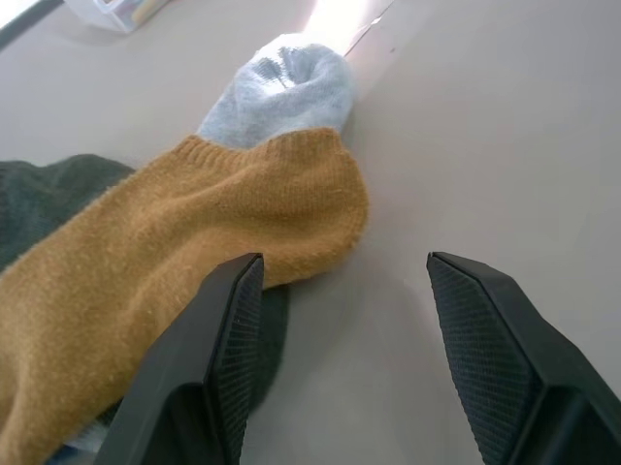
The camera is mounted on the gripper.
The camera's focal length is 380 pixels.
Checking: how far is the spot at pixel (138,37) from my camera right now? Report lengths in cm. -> 33.2 centimeters
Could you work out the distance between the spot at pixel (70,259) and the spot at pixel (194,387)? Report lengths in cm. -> 9.3 centimeters
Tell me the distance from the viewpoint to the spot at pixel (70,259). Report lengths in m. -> 0.125 meters
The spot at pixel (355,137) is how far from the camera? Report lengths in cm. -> 16.6 centimeters
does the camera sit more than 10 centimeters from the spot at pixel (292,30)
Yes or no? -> yes
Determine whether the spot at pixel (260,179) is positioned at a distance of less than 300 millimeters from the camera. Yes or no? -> yes
